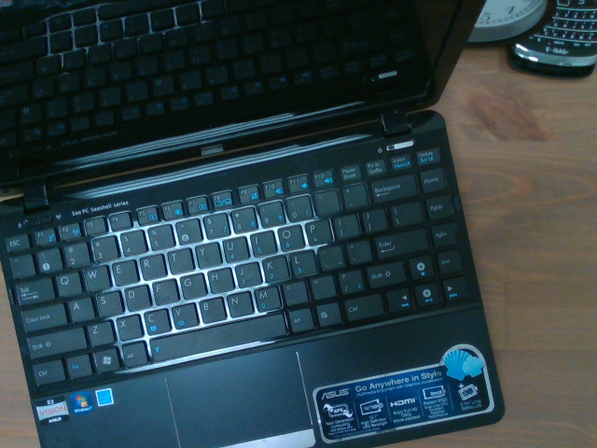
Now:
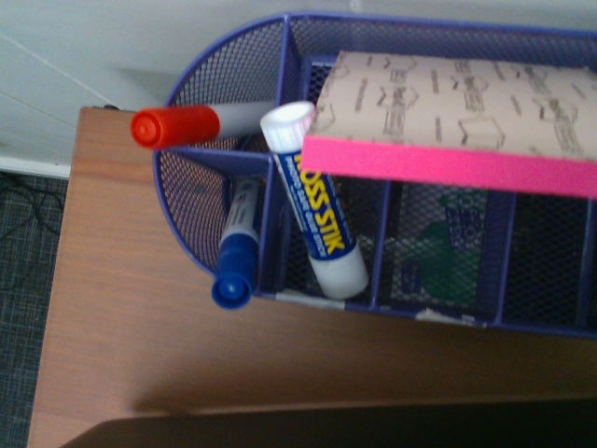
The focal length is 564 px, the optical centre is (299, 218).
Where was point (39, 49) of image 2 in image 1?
out of view
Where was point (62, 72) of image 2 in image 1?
out of view
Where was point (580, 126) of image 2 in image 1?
out of view
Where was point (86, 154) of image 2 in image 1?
out of view
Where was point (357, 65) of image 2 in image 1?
out of view
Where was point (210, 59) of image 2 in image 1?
out of view
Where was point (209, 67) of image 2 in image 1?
out of view
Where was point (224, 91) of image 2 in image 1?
out of view
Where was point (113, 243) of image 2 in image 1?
out of view
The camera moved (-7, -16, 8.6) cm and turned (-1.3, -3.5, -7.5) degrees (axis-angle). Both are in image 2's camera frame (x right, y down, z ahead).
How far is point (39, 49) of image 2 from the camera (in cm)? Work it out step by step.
In image 1: out of view, so can't triangulate
Depth ≈ 33.6 cm
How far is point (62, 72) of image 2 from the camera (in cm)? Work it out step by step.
In image 1: out of view, so can't triangulate
Depth ≈ 37.7 cm
